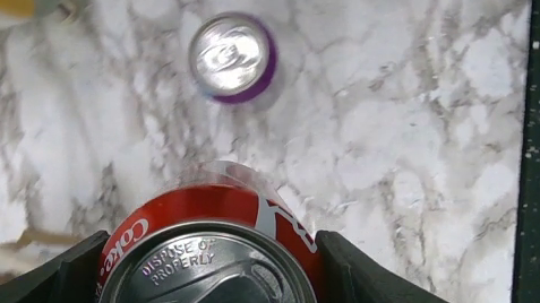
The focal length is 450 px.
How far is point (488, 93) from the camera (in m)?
0.380
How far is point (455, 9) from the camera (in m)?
0.378
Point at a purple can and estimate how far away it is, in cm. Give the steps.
Location: (231, 53)
Edge pixels: (233, 13), (233, 103)
Span in the image = 103 - 13 = 90 px
True span ≈ 6.1 cm
Distance = focal length · true span / span in the image = 450 · 6.1 / 90 = 30.5 cm
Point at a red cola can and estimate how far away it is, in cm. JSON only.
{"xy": [212, 277], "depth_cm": 10.6}
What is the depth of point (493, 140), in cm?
38.3
